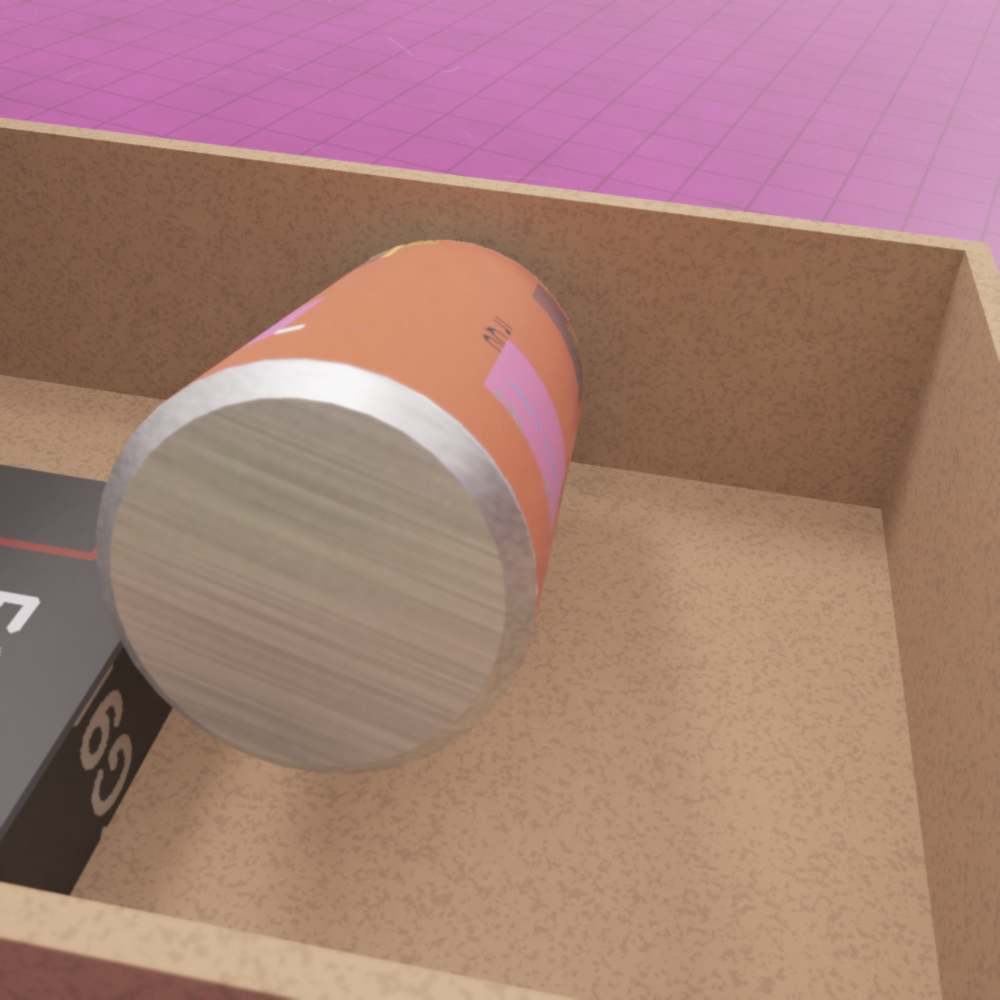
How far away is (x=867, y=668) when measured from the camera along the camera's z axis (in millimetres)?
253

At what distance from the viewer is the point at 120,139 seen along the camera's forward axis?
0.277m

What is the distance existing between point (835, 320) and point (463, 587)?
0.476ft

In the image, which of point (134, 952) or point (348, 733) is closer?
point (134, 952)

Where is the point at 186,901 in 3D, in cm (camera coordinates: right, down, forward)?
(-5.4, 6.9, 20.0)

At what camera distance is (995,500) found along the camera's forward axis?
0.677 feet

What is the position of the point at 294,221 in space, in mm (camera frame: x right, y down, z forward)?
(-49, -67, 280)

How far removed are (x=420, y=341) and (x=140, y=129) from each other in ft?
1.160

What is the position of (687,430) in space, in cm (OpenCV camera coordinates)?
(4.7, -1.8, 29.5)

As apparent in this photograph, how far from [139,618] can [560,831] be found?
89mm

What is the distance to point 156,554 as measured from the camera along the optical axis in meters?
0.168

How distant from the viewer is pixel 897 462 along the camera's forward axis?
0.946 feet

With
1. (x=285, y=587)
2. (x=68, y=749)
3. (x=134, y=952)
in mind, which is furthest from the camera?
(x=68, y=749)

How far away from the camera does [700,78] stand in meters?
0.573

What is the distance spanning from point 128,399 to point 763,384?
169mm

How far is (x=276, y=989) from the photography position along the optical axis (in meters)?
0.113

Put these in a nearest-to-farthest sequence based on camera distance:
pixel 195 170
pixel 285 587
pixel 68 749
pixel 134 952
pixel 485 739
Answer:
pixel 134 952, pixel 285 587, pixel 68 749, pixel 485 739, pixel 195 170

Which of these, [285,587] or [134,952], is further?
[285,587]

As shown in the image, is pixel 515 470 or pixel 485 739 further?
pixel 485 739

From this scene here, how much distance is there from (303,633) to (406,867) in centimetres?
6.1

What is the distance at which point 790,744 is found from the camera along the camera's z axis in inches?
9.25

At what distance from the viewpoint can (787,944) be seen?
0.655ft
